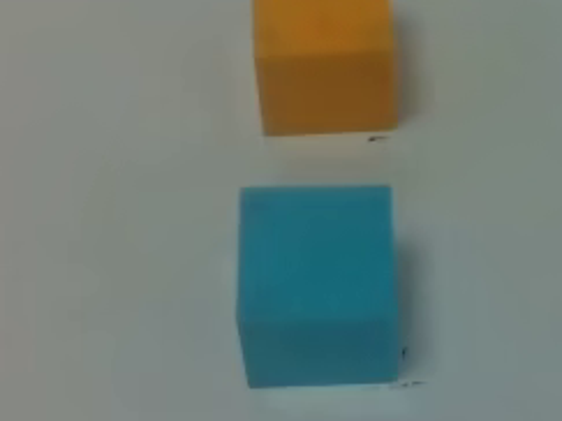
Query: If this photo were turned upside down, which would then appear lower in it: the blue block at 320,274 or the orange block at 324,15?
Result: the orange block
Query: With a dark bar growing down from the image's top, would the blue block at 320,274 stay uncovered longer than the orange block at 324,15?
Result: yes
